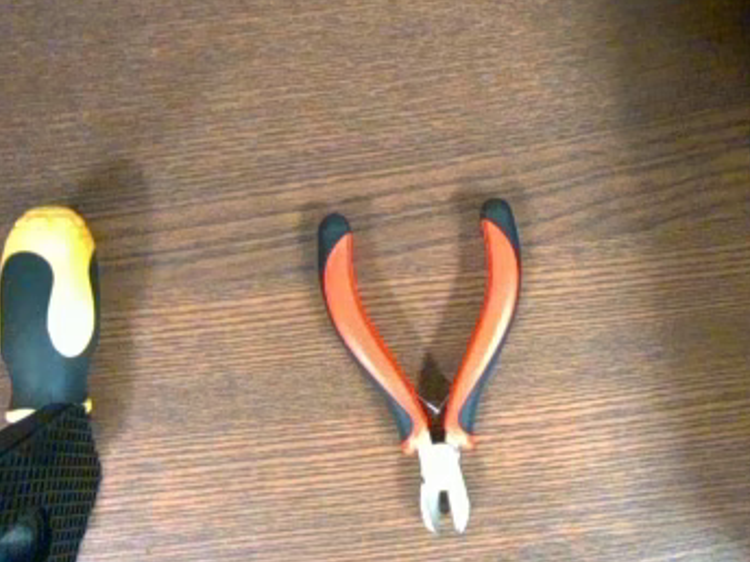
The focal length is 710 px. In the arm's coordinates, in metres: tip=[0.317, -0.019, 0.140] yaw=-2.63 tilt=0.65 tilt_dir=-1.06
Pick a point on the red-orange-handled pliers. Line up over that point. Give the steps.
Red-orange-handled pliers: at (439, 449)
Going straight down, the gripper lands at: (427, 373)
Gap right in the image ≈ 0.004 m
Gap up in the image ≈ -0.024 m
Image right, in the arm's axes = (cos(yaw), sin(yaw)) = (cos(-2.63), sin(-2.63)) = (-0.872, -0.490)
Image up, in the arm's axes = (-sin(yaw), cos(yaw)) = (0.490, -0.872)
Move = gap right × image right + gap up × image up = 0.004 × (-0.872, -0.490) + (-0.024) × (0.490, -0.872) = (-0.015, 0.019) m
New position = tip + move = (0.317, -0.019) + (-0.015, 0.019) = (0.302, 0.000) m
Length of the move = √((-0.015)² + 0.019²) = 0.024 m
Lined up before the move (within 0.02 m)? 0.024 ≥ 0.02, so no
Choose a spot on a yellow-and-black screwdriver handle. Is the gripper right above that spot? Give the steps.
Yellow-and-black screwdriver handle: at (46, 284)
Going straight down, the gripper lands at: (427, 373)
Gap right in the image ≈ -0.116 m
Gap up in the image ≈ 0.026 m
Image right, in the arm's axes = (cos(yaw), sin(yaw)) = (cos(-2.63), sin(-2.63)) = (-0.872, -0.490)
Image up, in the arm's axes = (-sin(yaw), cos(yaw)) = (0.490, -0.872)
Move = gap right × image right + gap up × image up = -0.116 × (-0.872, -0.490) + 0.026 × (0.490, -0.872) = (0.114, 0.034) m
New position = tip + move = (0.317, -0.019) + (0.114, 0.034) = (0.431, 0.015) m
Length of the move = √(0.114² + 0.034²) = 0.119 m
Lined up (within 0.02 m)? 0.119 ≥ 0.02, so no
